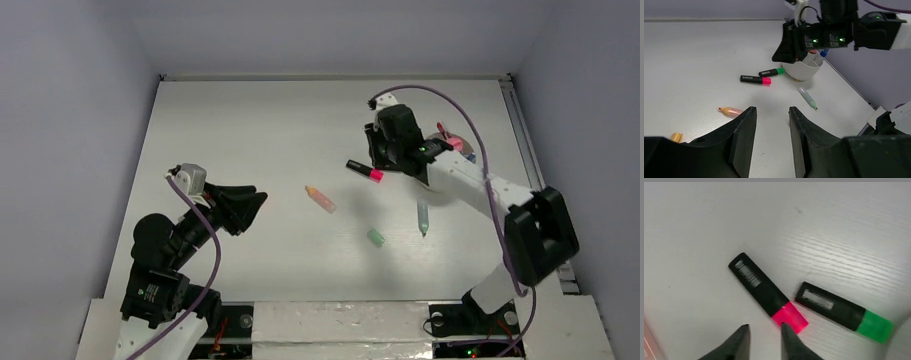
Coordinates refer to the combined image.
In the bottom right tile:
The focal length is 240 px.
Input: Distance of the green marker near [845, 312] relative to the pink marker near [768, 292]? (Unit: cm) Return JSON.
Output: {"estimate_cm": 8.3}
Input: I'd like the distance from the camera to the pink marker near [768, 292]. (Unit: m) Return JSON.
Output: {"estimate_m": 0.252}
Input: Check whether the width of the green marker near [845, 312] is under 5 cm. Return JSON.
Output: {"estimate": true}
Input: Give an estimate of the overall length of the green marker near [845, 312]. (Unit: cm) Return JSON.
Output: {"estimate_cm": 10.5}
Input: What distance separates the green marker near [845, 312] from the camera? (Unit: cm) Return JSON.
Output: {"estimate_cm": 24.9}
